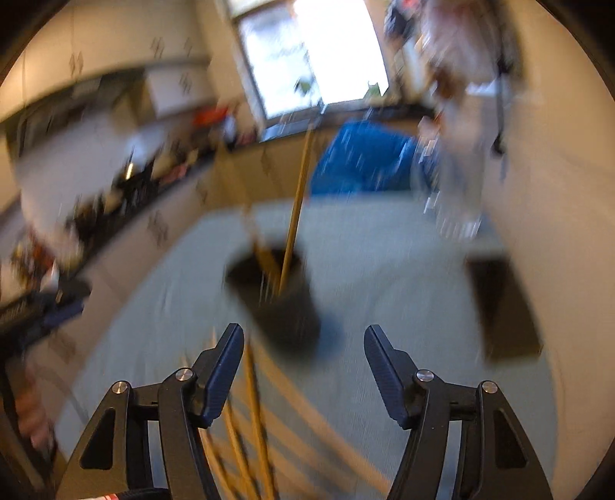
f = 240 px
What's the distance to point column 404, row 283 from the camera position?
about 279 millimeters

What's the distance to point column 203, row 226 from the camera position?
about 579 millimeters

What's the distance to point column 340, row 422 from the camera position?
about 175 millimeters

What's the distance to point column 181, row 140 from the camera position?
about 1665 millimeters

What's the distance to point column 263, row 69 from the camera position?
about 1515 millimeters

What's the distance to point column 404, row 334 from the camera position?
about 227 millimeters

